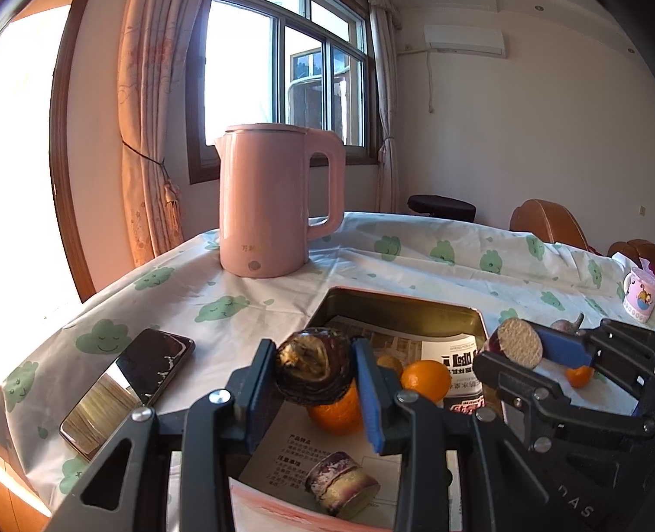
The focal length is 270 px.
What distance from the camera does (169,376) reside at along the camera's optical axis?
0.594 ft

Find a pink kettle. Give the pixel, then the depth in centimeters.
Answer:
[273, 208], 34.5 centimeters

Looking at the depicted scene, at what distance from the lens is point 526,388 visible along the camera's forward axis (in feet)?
0.274

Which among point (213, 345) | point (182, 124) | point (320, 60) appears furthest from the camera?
point (320, 60)

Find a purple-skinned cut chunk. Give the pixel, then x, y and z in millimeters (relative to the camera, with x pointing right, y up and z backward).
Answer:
[342,488], at (9, -106, -94)

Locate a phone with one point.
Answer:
(131, 385)

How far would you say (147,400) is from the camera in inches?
6.01

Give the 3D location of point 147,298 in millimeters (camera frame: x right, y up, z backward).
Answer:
(-217, -37, -264)

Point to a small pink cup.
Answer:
[640,293]

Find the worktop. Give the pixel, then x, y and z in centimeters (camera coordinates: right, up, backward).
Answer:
[429, 264], at (15.9, 0.3, -39.1)

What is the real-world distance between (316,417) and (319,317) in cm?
9.8

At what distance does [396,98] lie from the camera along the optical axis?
6.570ft

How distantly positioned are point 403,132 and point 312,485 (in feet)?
8.918

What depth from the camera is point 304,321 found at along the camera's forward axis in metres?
0.276

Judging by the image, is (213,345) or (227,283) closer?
(213,345)

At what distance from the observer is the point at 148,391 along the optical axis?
16.1 centimetres

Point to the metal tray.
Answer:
[400, 305]

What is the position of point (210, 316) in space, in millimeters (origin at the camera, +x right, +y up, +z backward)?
(-132, -56, -276)

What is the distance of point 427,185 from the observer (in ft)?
7.806

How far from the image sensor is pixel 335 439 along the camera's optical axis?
0.491 ft

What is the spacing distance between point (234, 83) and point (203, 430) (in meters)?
1.433

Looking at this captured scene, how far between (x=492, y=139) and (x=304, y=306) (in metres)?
2.514

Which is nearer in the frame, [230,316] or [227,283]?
[230,316]
